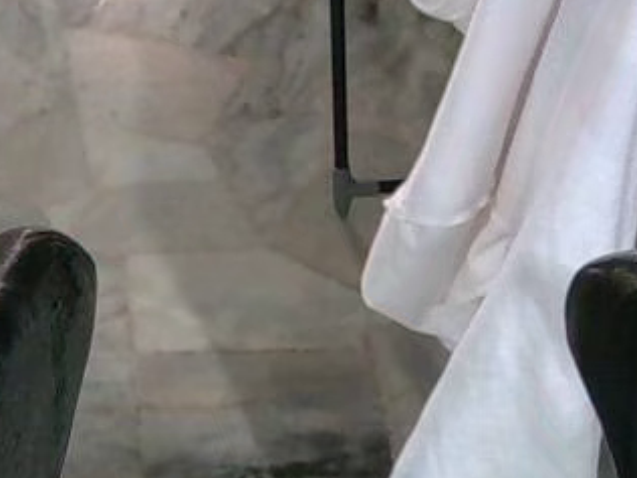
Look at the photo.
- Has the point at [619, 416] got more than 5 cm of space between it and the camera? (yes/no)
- yes
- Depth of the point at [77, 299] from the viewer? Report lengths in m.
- Depth: 0.094 m.
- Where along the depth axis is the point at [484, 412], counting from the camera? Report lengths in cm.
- The point at [484, 412] sits about 46.6 cm away.
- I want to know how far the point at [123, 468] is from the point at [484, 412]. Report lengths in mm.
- roughly 473 mm
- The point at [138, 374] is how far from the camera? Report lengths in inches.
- About 34.7 in.
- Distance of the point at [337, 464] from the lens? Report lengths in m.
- 0.821 m or so.
